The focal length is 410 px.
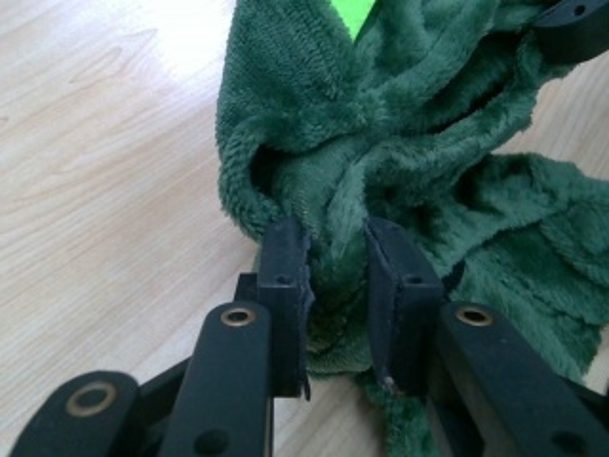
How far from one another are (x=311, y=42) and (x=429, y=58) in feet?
0.115

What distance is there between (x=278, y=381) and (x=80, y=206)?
0.506 ft

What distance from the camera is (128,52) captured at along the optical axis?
9.38 inches

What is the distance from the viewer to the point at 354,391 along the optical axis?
0.511 feet

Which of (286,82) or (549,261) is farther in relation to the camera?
(549,261)

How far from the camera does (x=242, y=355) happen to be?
0.061 metres

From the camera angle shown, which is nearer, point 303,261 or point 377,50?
point 303,261

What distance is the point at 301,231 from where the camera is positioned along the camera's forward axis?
0.316ft

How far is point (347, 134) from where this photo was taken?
105 mm

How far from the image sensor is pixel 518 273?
0.158 meters

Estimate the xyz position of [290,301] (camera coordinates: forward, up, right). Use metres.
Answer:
(0.075, -0.013, -0.003)

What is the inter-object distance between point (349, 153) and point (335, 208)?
1.6cm

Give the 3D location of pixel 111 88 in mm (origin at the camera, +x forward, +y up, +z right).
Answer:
(224, 78, -108)

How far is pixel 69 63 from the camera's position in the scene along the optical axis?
0.760 feet

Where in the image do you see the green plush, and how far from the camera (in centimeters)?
[417, 122], 11.2 centimeters

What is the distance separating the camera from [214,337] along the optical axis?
0.064 meters

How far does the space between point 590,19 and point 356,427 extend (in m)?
0.149

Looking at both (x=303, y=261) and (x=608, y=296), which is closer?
(x=303, y=261)
